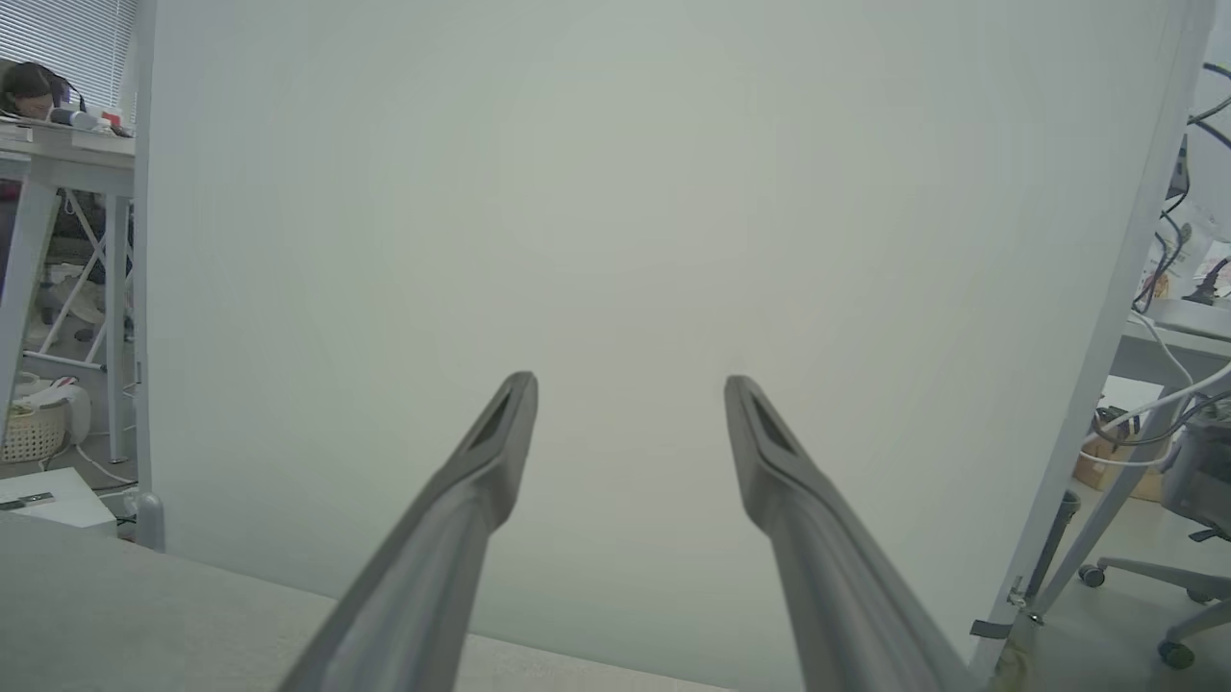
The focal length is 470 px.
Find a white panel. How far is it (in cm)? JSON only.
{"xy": [624, 193], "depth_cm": 45.5}
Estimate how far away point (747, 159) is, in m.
0.44
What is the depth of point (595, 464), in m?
0.50
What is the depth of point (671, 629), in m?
0.51
